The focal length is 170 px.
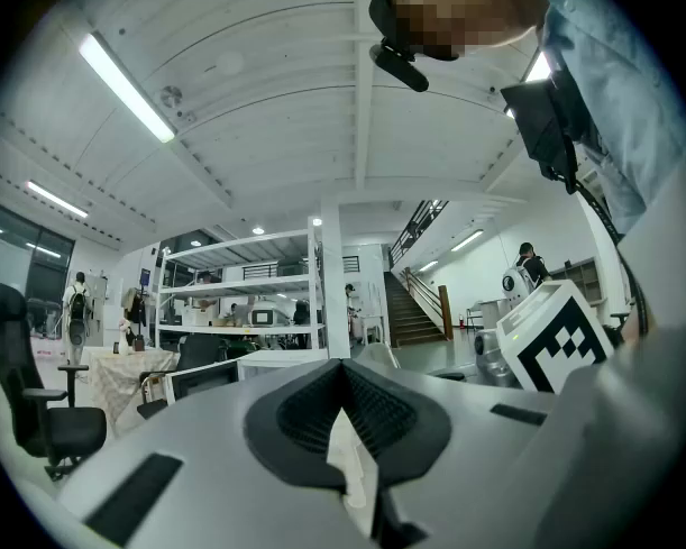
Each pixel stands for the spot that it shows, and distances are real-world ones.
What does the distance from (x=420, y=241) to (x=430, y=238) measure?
0.299 metres

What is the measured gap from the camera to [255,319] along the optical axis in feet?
4.752

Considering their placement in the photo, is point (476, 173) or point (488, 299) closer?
point (476, 173)

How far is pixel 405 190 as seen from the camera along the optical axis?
2.095 meters

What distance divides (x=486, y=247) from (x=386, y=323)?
9.890ft

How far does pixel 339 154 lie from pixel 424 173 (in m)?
1.211

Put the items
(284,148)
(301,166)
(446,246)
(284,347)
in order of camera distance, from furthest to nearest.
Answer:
(446,246) → (284,347) → (301,166) → (284,148)

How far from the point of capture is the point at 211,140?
4.030ft

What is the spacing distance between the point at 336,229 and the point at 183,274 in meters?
5.501

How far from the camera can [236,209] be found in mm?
2154

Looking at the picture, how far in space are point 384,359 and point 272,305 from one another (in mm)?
1170

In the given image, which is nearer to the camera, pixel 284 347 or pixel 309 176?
pixel 309 176

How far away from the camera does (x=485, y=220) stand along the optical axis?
3.206 m

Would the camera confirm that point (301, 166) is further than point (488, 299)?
No

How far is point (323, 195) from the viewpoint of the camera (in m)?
2.051

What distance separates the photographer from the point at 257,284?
1.349 m

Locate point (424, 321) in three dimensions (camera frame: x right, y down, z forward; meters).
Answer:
(2.063, 1.180, 3.934)

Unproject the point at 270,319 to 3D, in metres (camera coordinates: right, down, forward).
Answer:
(-0.663, 0.409, 1.434)

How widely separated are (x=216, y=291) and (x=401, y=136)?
8.601 feet

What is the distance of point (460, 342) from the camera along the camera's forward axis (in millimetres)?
2857

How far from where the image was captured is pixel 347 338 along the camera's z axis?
1.624 meters

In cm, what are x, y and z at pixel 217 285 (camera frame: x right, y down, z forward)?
(-118.0, 10.1, 136.7)

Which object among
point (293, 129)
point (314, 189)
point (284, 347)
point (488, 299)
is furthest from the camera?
point (488, 299)
